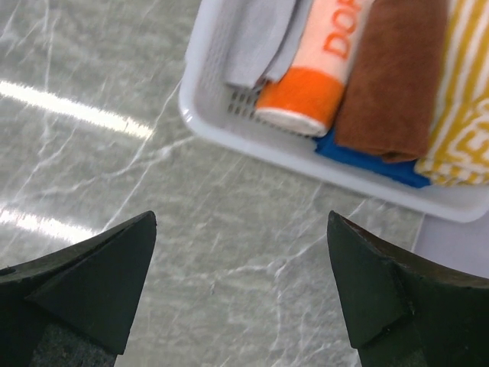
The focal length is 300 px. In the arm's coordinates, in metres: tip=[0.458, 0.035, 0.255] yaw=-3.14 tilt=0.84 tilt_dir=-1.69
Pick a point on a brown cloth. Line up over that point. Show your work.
Brown cloth: pixel (390, 76)
Where the gripper would land: (224, 189)
Error right in the image ≈ 0.150 m
Error up in the image ≈ 0.111 m
Image right, in the arm's axes = (cos(yaw), sin(yaw)) = (cos(-3.14), sin(-3.14)) = (-1.000, -0.002)
Image up, in the arm's axes = (-sin(yaw), cos(yaw)) = (0.002, -1.000)
Move = error right × image right + error up × image up = 0.150 × (-1.000, -0.002) + 0.111 × (0.002, -1.000) = (-0.150, -0.111) m
Target = tip + move = (0.458, 0.035) + (-0.150, -0.111) = (0.308, -0.076) m
Distance to move = √((-0.150)² + (-0.111)²) = 0.187 m
Lined up already (within 0.02 m)? 0.187 ≥ 0.02, so no
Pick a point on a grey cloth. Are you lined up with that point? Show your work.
Grey cloth: pixel (256, 38)
Where the gripper would land: (224, 189)
Error right in the image ≈ 0.032 m
Error up in the image ≈ 0.162 m
Image right, in the arm's axes = (cos(yaw), sin(yaw)) = (cos(-3.14), sin(-3.14)) = (-1.000, -0.002)
Image up, in the arm's axes = (-sin(yaw), cos(yaw)) = (0.002, -1.000)
Move = error right × image right + error up × image up = 0.032 × (-1.000, -0.002) + 0.162 × (0.002, -1.000) = (-0.032, -0.162) m
Target = tip + move = (0.458, 0.035) + (-0.032, -0.162) = (0.426, -0.127) m
Distance to move = √((-0.032)² + (-0.162)²) = 0.165 m
Lined up (within 0.02 m)? 0.165 ≥ 0.02, so no
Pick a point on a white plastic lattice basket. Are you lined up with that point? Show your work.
White plastic lattice basket: pixel (252, 141)
Where the gripper would land: (224, 189)
Error right in the image ≈ 0.023 m
Error up in the image ≈ 0.051 m
Image right, in the arm's axes = (cos(yaw), sin(yaw)) = (cos(-3.14), sin(-3.14)) = (-1.000, -0.002)
Image up, in the arm's axes = (-sin(yaw), cos(yaw)) = (0.002, -1.000)
Move = error right × image right + error up × image up = 0.023 × (-1.000, -0.002) + 0.051 × (0.002, -1.000) = (-0.023, -0.051) m
Target = tip + move = (0.458, 0.035) + (-0.023, -0.051) = (0.435, -0.016) m
Distance to move = √((-0.023)² + (-0.051)²) = 0.056 m
Lined up (within 0.02 m)? 0.056 ≥ 0.02, so no
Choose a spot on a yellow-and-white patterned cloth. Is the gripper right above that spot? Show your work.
Yellow-and-white patterned cloth: pixel (462, 92)
Where the gripper would land: (224, 189)
Error right in the image ≈ 0.221 m
Error up in the image ≈ 0.098 m
Image right, in the arm's axes = (cos(yaw), sin(yaw)) = (cos(-3.14), sin(-3.14)) = (-1.000, -0.002)
Image up, in the arm's axes = (-sin(yaw), cos(yaw)) = (0.002, -1.000)
Move = error right × image right + error up × image up = 0.221 × (-1.000, -0.002) + 0.098 × (0.002, -1.000) = (-0.221, -0.098) m
Target = tip + move = (0.458, 0.035) + (-0.221, -0.098) = (0.237, -0.063) m
Distance to move = √((-0.221)² + (-0.098)²) = 0.242 m
Lined up (within 0.02 m)? 0.242 ≥ 0.02, so no
